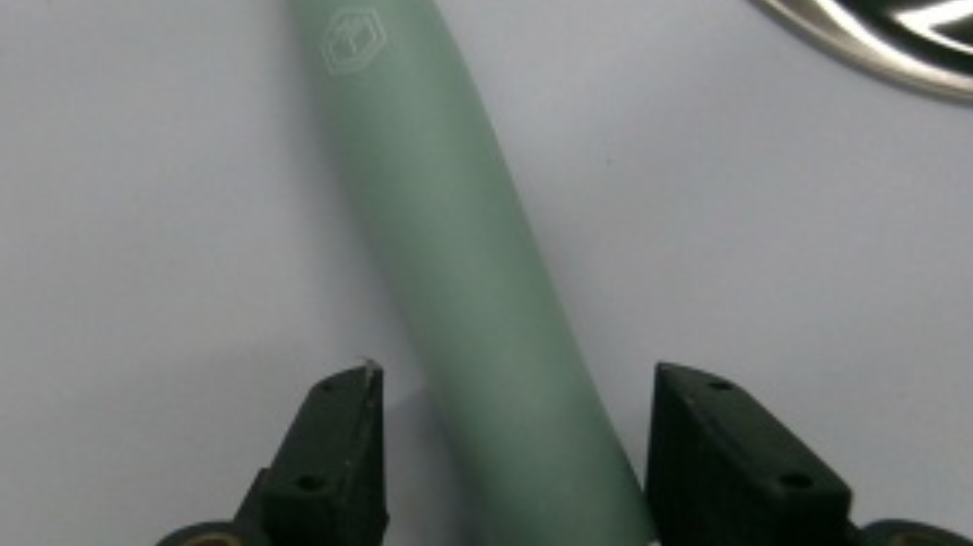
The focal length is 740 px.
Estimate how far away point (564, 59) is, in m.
0.141
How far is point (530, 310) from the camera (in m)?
0.106
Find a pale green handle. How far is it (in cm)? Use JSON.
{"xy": [547, 473], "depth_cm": 10.0}
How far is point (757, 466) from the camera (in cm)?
7.1
